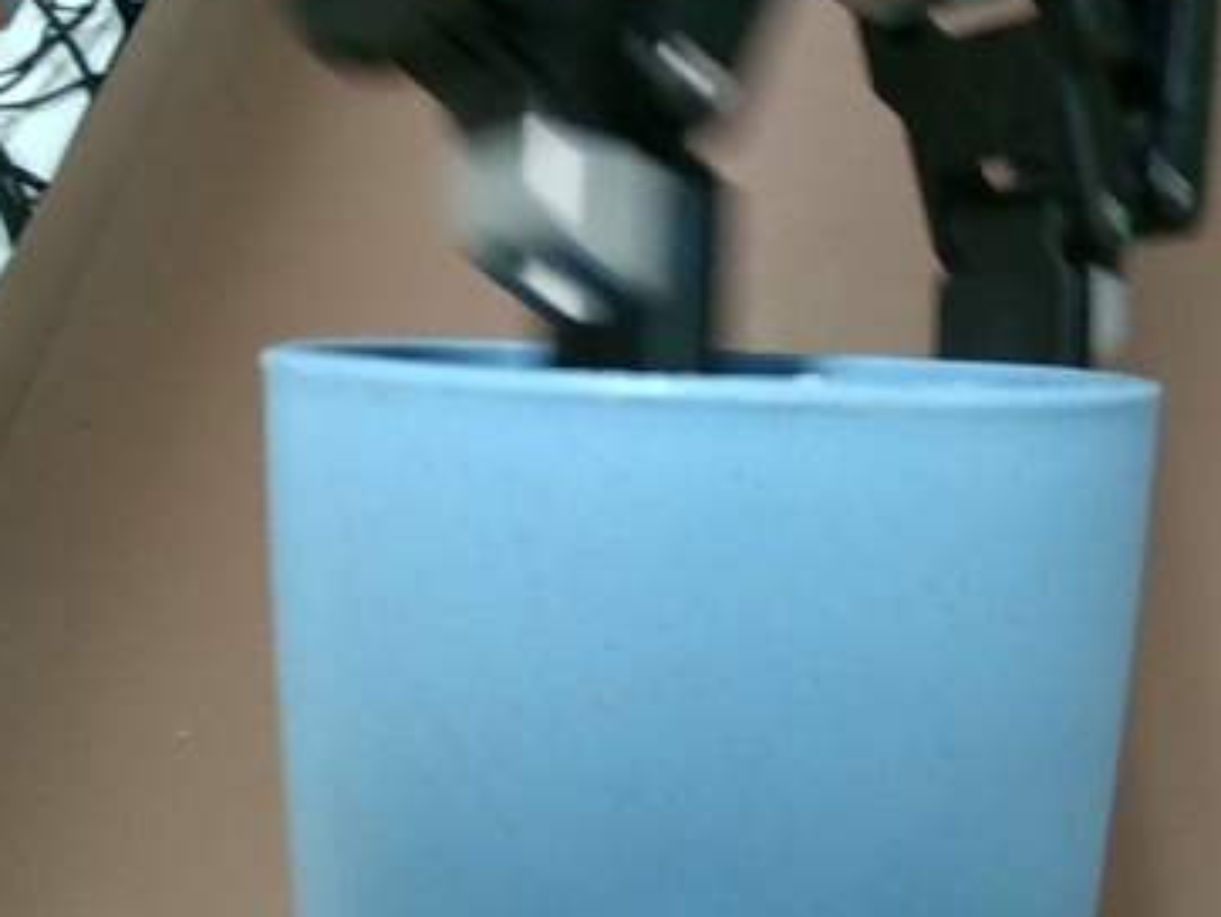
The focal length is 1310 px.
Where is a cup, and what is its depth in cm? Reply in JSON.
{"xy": [713, 777], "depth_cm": 8.8}
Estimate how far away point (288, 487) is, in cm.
9.5
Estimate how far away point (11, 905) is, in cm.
45.1
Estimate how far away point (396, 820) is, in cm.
9.2
